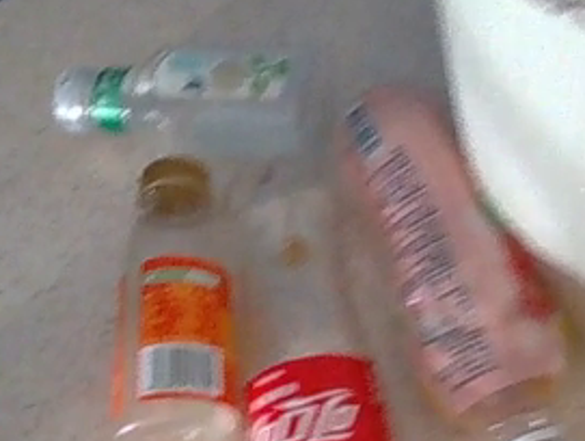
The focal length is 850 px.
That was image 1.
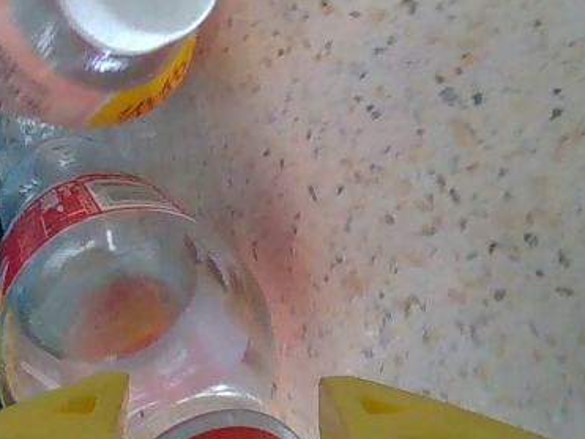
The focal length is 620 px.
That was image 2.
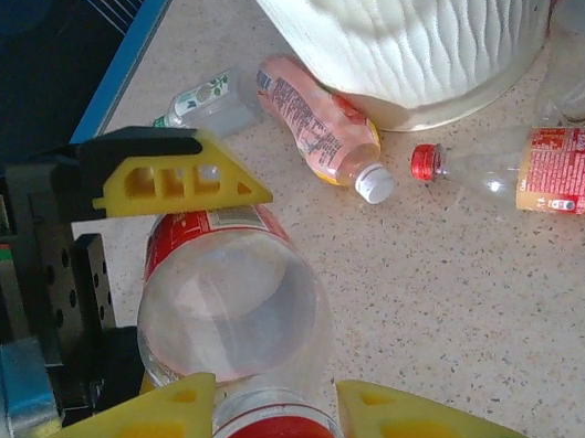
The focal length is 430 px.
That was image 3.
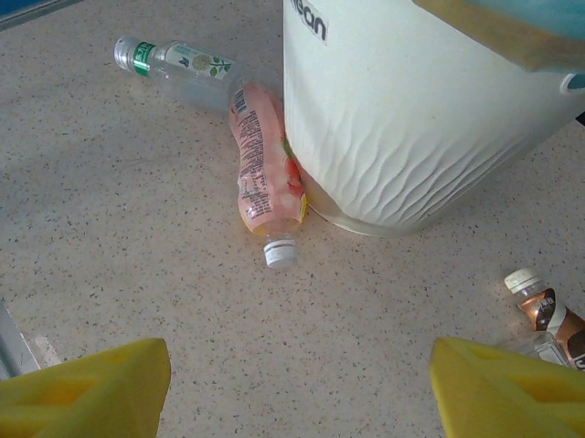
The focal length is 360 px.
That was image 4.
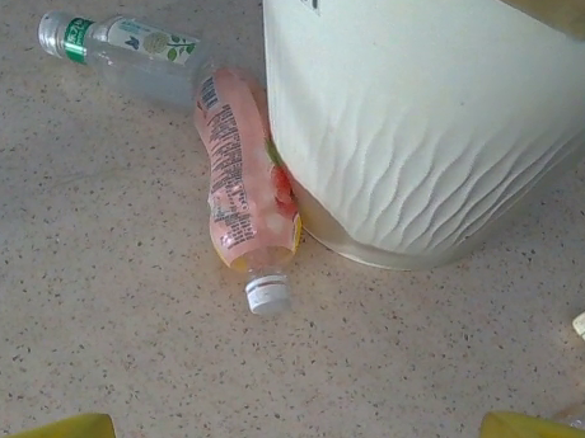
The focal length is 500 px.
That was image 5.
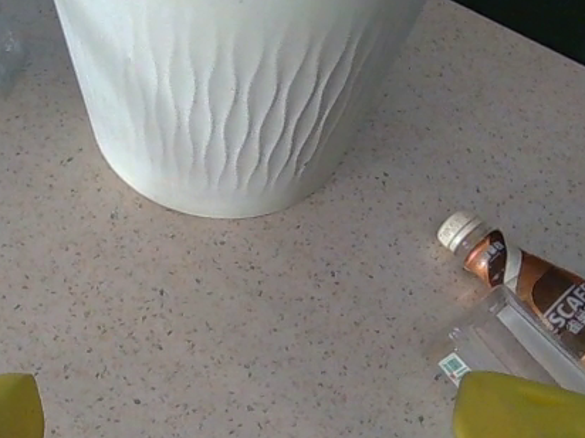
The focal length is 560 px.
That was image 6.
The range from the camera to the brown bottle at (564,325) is 37cm.
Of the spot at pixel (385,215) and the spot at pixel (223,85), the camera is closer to the spot at pixel (223,85).
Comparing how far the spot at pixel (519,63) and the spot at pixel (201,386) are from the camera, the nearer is the spot at pixel (201,386).
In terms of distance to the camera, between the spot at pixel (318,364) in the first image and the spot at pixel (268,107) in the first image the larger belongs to the spot at pixel (268,107) in the first image.
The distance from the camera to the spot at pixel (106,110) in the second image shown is 16cm.
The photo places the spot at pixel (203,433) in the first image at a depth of 40cm.
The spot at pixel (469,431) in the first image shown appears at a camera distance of 40cm.
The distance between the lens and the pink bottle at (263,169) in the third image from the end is 35cm.
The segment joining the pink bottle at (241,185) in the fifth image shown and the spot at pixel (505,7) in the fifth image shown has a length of 23cm.
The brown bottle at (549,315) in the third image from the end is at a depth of 35cm.
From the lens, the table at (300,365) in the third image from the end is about 34cm away.
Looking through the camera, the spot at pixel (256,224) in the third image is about 15cm away.
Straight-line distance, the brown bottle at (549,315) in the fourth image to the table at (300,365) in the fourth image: 25cm.
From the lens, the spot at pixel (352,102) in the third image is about 41cm away.
